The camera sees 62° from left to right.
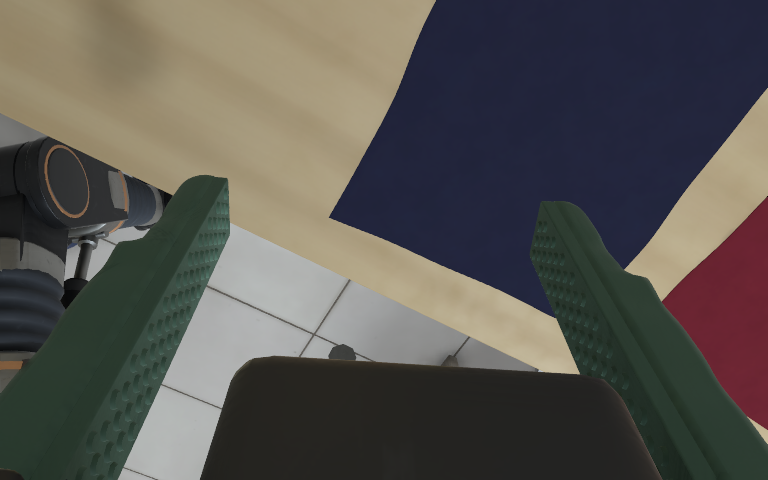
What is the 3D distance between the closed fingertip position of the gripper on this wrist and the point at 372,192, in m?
0.21

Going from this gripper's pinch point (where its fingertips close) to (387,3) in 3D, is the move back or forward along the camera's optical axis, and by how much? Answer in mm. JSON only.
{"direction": "forward", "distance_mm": 162}

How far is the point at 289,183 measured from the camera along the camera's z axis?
0.38 m

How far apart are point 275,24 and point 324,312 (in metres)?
1.07

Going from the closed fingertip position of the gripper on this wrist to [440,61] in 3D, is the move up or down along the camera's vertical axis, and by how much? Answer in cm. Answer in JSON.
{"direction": "up", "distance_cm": 9.1}

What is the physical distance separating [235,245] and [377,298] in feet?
1.03

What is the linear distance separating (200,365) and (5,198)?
2.596 ft

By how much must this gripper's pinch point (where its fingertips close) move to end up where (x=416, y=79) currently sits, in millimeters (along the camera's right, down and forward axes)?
(18, -82, 180)

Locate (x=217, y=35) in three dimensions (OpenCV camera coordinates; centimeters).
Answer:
(-8.9, -10.9, 33.7)

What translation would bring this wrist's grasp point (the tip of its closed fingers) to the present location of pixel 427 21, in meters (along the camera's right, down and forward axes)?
(0.023, -0.109, 0.165)

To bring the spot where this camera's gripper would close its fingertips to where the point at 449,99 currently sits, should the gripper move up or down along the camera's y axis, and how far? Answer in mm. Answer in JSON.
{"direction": "up", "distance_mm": 72}

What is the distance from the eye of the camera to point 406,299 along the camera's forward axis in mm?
417

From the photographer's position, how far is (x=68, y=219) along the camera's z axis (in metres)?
0.75

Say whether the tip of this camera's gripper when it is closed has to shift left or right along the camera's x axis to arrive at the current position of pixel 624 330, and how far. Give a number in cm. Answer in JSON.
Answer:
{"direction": "right", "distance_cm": 4.4}

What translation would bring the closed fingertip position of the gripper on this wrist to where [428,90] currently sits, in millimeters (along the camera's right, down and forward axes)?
(25, -77, 183)

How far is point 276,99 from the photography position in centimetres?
35.3

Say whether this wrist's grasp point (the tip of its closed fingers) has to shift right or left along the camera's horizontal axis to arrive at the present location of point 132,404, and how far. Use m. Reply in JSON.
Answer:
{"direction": "left", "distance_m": 0.040}

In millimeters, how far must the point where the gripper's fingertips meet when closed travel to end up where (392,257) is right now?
234

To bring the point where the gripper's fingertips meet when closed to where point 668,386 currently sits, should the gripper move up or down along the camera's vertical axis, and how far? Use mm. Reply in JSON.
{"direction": "down", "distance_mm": 29}

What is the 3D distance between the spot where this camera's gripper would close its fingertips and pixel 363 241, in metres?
0.23
